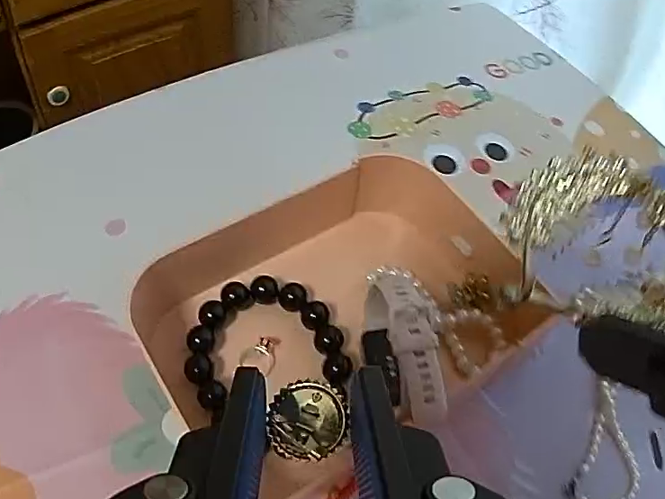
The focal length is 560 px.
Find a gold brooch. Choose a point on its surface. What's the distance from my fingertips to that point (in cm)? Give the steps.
Where the fingertips would meet: at (297, 390), depth ≈ 13.1 cm
Gold brooch: at (309, 409), depth ≈ 12.7 cm
Forward = object depth - fingertip depth = 12.7 - 13.1 = -0.4 cm
Right of the fingertips ≈ 0.3 cm
Down from the fingertips ≈ 0.4 cm
Straight-line distance = sqrt(forward^2 + right^2 + down^2) = sqrt((-0.4)^2 + 0.3^2 + 0.4^2) = 0.6 cm
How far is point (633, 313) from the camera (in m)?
0.136
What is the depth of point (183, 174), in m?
0.350
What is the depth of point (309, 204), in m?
0.295
